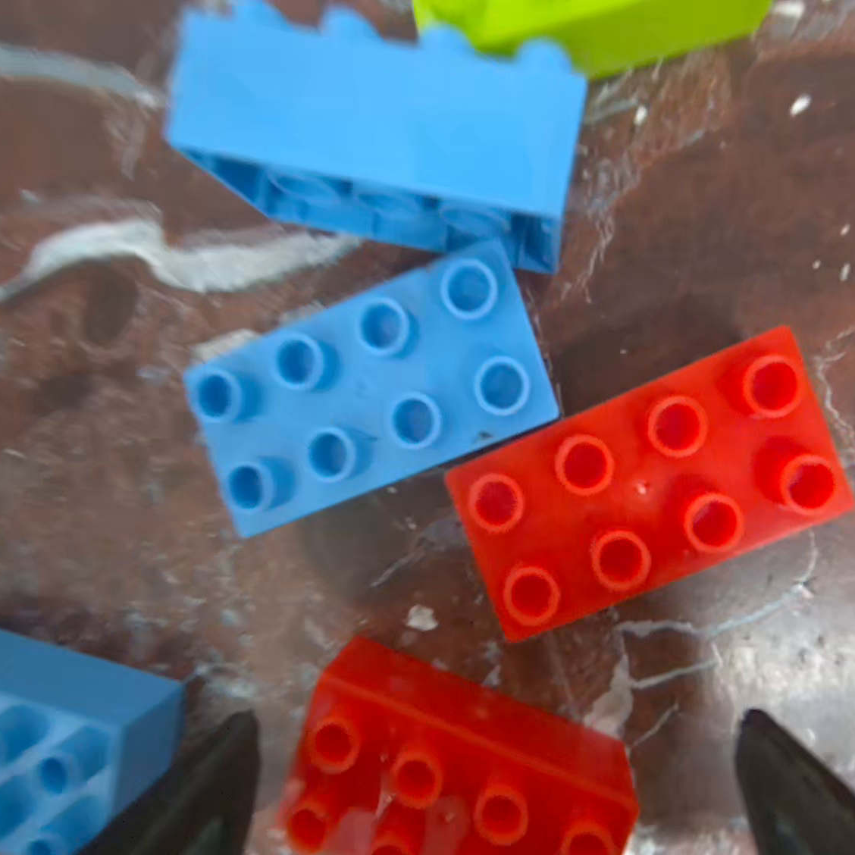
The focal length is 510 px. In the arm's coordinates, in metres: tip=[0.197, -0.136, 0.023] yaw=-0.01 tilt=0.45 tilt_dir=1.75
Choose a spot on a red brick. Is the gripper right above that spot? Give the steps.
Red brick: at (463, 787)
Where the gripper would land: (492, 741)
Error right in the image ≈ -0.005 m
Error up in the image ≈ -0.008 m
Image right, in the arm's axes = (cos(yaw), sin(yaw)) = (cos(-0.01), sin(-0.01)) = (1.000, -0.010)
Image up, in the arm's axes = (-sin(yaw), cos(yaw)) = (0.010, 1.000)
Move = error right × image right + error up × image up = -0.005 × (1.000, -0.010) + (-0.008) × (0.010, 1.000) = (-0.005, -0.008) m
Target = tip + move = (0.197, -0.136) + (-0.005, -0.008) = (0.192, -0.144) m
Length of the move = √((-0.005)² + (-0.008)²) = 0.009 m
Lined up (within 0.02 m)? 0.009 < 0.02, so yes
